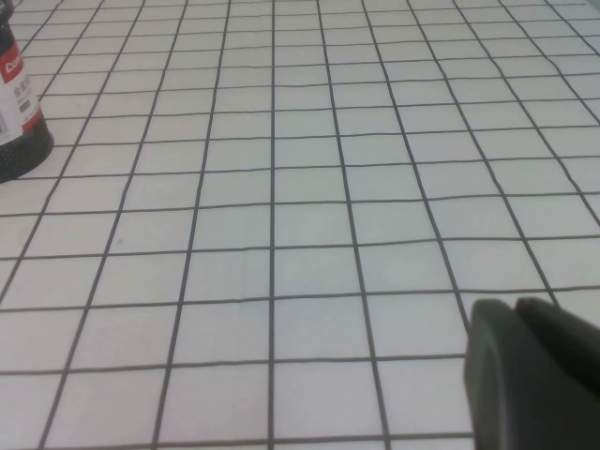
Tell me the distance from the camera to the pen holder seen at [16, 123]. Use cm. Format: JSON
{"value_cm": 37.5}

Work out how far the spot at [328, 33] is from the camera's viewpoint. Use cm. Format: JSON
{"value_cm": 55.5}

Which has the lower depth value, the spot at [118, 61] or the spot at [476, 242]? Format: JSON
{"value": "spot at [476, 242]"}

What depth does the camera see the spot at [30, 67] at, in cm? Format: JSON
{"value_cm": 52.0}

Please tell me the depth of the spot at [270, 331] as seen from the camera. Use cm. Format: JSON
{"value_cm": 28.3}

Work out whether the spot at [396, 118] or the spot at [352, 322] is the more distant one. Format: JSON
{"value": "spot at [396, 118]"}

